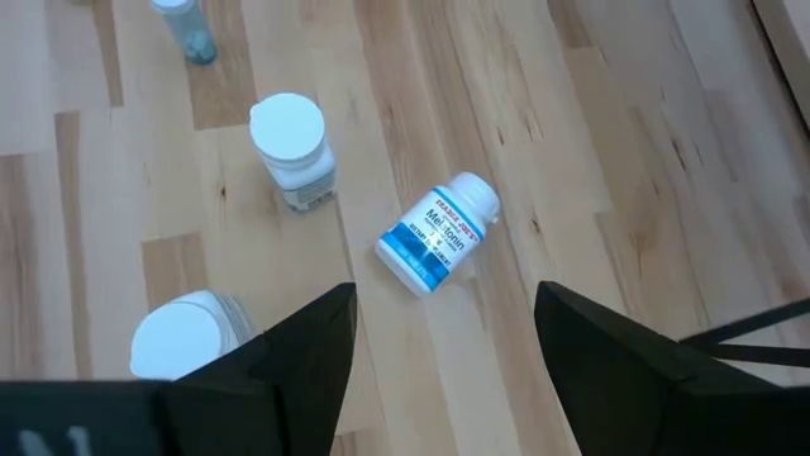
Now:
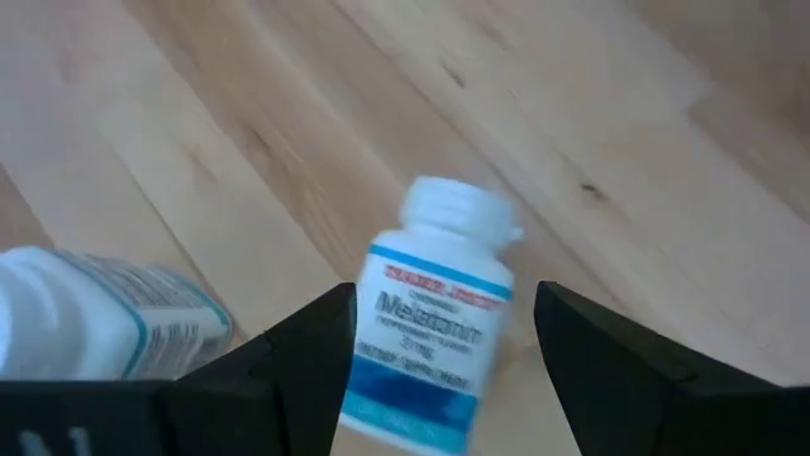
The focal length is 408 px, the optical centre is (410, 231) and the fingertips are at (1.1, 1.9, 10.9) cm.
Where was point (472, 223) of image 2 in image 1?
[481, 202]
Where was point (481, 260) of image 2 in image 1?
[477, 219]
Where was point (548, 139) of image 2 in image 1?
[528, 190]
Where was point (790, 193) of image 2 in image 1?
[621, 273]
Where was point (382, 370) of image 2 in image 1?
[416, 239]
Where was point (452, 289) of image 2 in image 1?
[461, 223]
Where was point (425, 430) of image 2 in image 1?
[423, 272]
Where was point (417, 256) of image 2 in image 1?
[453, 202]
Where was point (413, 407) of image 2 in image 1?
[422, 260]
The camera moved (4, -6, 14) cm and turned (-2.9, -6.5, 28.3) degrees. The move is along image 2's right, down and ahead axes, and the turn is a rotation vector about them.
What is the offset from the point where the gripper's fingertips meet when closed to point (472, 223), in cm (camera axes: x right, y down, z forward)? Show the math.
Match in image 1: (481, 202)
Lens distortion: small
Corrected for the turn = (481, 202) rotated by (2.9, 6.5, -28.3) degrees = (500, 138)
Disparity in y = 138 − 223 = -85 px
Pixels from centre = 138 − 231 = -93 px
Depth = (focal length × move down − pixels from centre × move ahead) / disparity = (408 × (-6) − (-93) × 14) / (-85) = (-2448 − (-1302)) / (-85) = -1146 / (-85) = 13.5 cm
Right of the camera = (x − centre x) × depth / focal length = (472 − 410) × 13.5 / 408 = 2.1 cm
Down from the camera = (y − centre y) × depth / focal length = (223 − 231) × 13.5 / 408 = -0.3 cm
From the fingertips = (right, down, depth) − fingertips = (2.1, -0.3, 13.5) − (1.1, 1.9, 10.9) = (1.0, -2.2, 2.6) cm
Between the fingers? no
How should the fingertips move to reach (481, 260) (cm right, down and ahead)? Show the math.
Match in image 1: (477, 219)
Lens distortion: small
Corrected for the turn = (477, 219) rotated by (2.9, 6.5, -28.3) degrees = (505, 156)
Disparity in y = 156 − 260 = -104 px
Pixels from centre = 156 − 231 = -75 px
Depth = (focal length × move down − pixels from centre × move ahead) / disparity = (408 × (-6) − (-75) × 14) / (-104) = (-2448 − (-1050)) / (-104) = -1398 / (-104) = 13.4 cm
Right of the camera = (x − centre x) × depth / focal length = (481 − 410) × 13.4 / 408 = 2.3 cm
Down from the camera = (y − centre y) × depth / focal length = (260 − 231) × 13.4 / 408 = 1.0 cm
From the fingertips = (right, down, depth) − fingertips = (2.3, 1.0, 13.4) − (1.1, 1.9, 10.9) = (1.2, -0.9, 2.5) cm
Between the fingers? no
